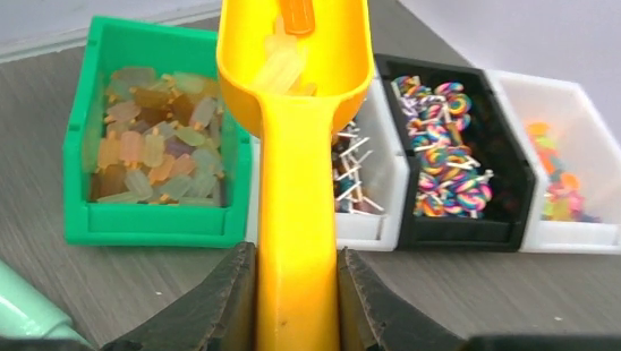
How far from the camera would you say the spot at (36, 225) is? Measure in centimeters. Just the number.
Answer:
35.2
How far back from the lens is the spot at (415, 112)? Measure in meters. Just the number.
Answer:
0.464
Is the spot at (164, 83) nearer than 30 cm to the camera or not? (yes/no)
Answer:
no
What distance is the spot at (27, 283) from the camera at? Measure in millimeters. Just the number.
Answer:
304
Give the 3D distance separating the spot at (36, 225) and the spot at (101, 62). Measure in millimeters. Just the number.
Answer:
133
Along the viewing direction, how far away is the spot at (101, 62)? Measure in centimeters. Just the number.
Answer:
38.3
